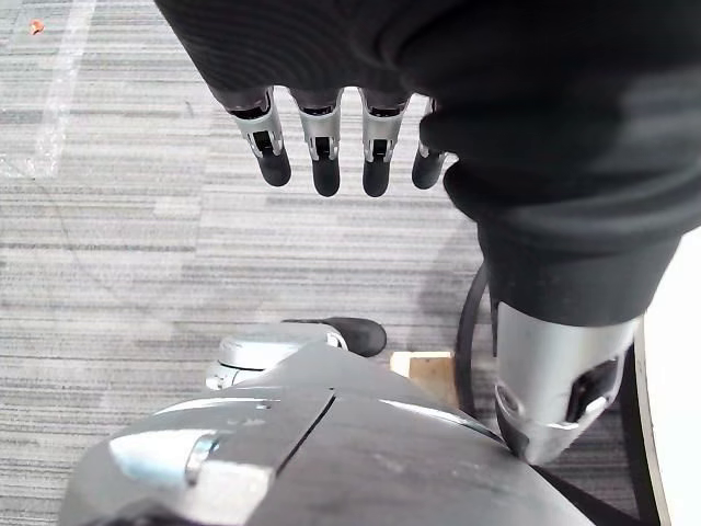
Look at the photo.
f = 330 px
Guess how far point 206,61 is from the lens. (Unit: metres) 0.080 metres
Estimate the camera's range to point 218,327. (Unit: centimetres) 52.0 centimetres
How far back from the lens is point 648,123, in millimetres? 44 millimetres
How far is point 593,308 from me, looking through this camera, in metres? 0.063 metres
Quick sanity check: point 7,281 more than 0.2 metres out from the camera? yes
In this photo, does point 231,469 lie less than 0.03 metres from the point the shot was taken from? no
